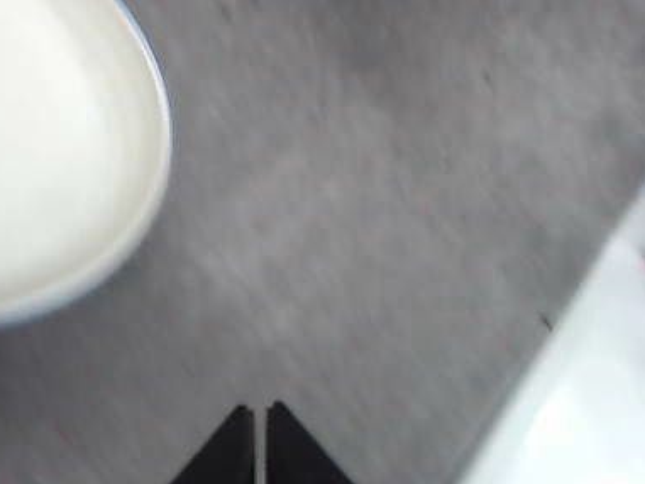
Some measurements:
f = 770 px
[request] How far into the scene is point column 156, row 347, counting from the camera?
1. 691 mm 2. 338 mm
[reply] 2
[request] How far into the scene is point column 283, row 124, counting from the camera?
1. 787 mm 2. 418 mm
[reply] 2
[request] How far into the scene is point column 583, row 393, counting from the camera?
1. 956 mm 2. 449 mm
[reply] 2
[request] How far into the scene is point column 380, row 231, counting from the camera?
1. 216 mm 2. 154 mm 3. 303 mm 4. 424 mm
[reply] 4
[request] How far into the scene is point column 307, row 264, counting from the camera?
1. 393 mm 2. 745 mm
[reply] 1
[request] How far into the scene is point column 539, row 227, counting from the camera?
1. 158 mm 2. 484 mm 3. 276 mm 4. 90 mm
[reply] 2
